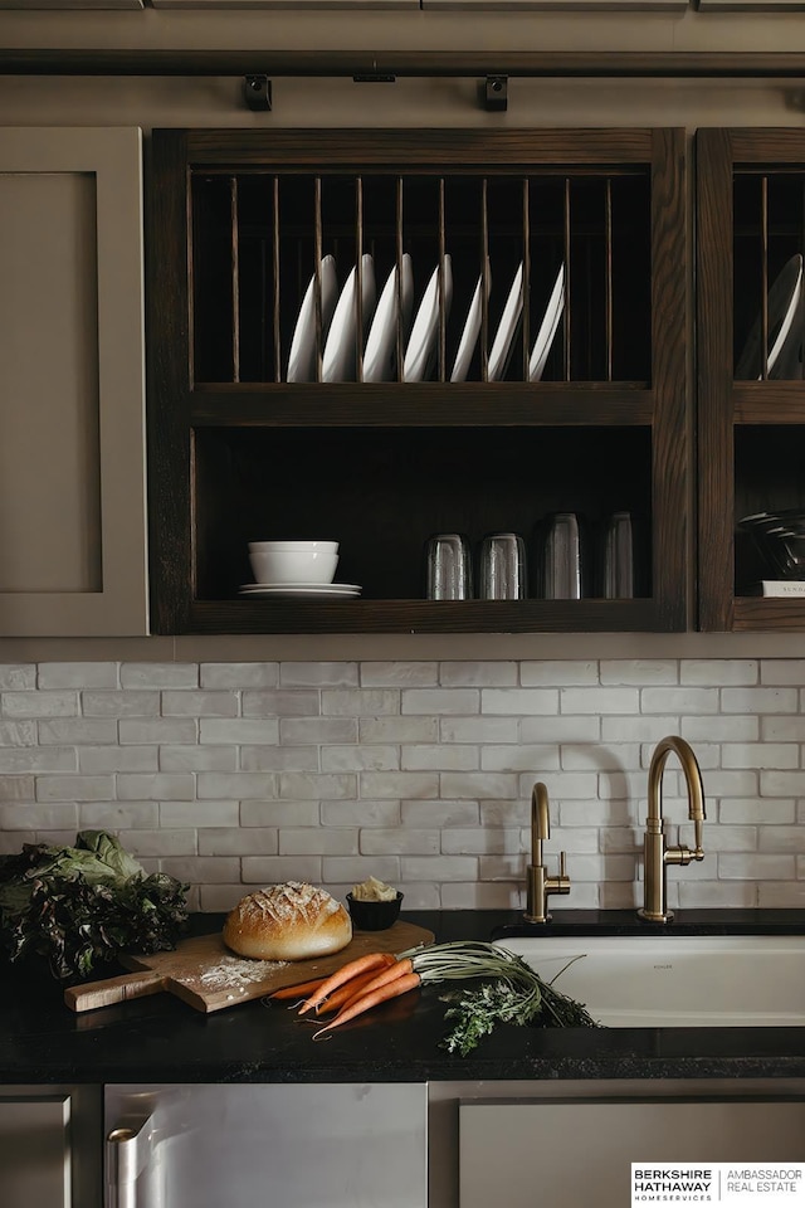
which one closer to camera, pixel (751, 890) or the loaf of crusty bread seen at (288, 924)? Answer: The loaf of crusty bread seen at (288, 924) is closest.
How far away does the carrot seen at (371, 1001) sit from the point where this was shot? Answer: Somewhere near 2.46m.
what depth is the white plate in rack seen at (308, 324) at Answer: Close to 2.74m.
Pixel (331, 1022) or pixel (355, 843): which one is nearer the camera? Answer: I'd say pixel (331, 1022).
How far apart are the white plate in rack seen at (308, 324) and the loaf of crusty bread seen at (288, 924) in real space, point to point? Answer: Approximately 1.20m.
